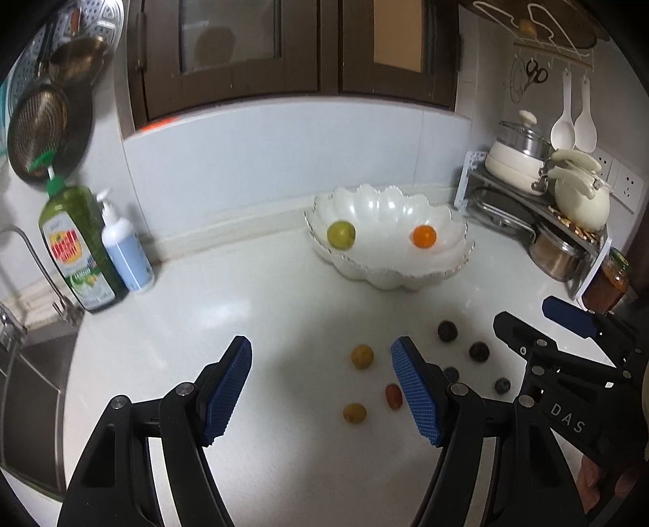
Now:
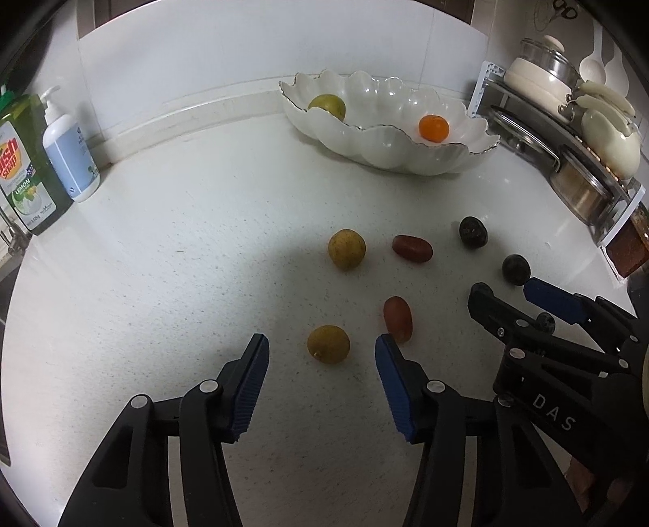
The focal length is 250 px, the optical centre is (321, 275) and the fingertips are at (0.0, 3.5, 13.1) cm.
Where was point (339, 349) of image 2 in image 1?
[360, 416]
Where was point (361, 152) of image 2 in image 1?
[368, 282]
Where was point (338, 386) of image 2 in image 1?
[356, 439]
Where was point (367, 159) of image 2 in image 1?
[373, 284]
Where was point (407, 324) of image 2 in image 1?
[399, 399]
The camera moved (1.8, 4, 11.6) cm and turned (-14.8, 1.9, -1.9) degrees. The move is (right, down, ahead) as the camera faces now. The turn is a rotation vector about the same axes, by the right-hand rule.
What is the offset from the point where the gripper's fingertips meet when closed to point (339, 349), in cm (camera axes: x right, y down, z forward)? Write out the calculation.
Same point in image 1: (360, 416)
Lens distortion: too large to triangulate
Estimated depth ≈ 13.0 cm
Right of the camera ≈ 1.0 cm
Down from the camera ≈ 4.0 cm
From the fingertips = (right, down, depth) - fingertips = (1.0, 4.0, 13.0) - (0.0, 3.5, 13.1) = (1.0, 0.5, -0.1) cm
Is that point where the fingertips would close? yes
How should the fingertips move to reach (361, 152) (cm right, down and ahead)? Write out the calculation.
Same point in image 1: (368, 282)
Lens distortion: too large to triangulate
Estimated depth ≈ 21.1 cm
Right of the camera ≈ 3.7 cm
Down from the camera ≈ -11.5 cm
From the fingertips = (right, down, depth) - fingertips = (3.7, -11.5, 21.1) - (0.0, 3.5, 13.1) = (3.7, -15.0, 8.0) cm
Is that point where the fingertips would close? no
